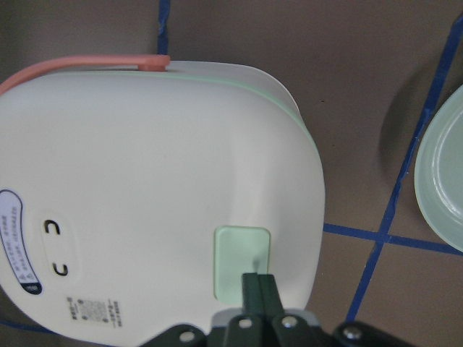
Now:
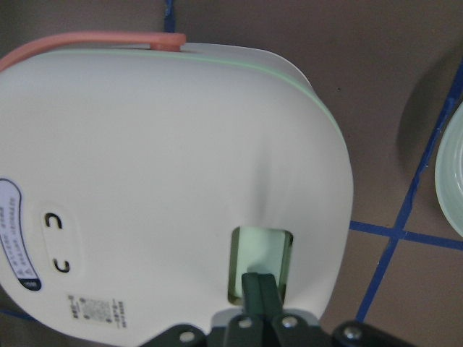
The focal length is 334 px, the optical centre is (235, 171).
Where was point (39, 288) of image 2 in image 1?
[40, 292]
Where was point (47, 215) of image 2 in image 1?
[46, 222]
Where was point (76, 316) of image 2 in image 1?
[75, 318]
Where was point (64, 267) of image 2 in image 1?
[62, 271]
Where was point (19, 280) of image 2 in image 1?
[21, 284]
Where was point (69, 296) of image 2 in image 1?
[67, 298]
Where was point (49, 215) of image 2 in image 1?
[48, 222]
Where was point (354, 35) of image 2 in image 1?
[334, 51]
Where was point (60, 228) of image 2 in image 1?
[58, 233]
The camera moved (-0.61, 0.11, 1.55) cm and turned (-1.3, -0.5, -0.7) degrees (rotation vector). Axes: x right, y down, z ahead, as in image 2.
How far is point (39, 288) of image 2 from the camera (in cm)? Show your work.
In image 1: (40, 292)
Lens distortion: small
Without the rotation = (40, 292) rotated by (1.3, 0.5, 0.7) degrees = (44, 281)
Parallax in y = 281 − 288 = -7 px, too small to triangulate
Estimated depth ≈ 17.0 cm
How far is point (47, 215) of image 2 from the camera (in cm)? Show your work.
In image 1: (46, 222)
Lens distortion: small
Without the rotation = (46, 222) rotated by (1.3, 0.5, 0.7) degrees = (50, 212)
Parallax in x = 50 − 47 = 3 px, too small to triangulate
Estimated depth ≈ 15.2 cm
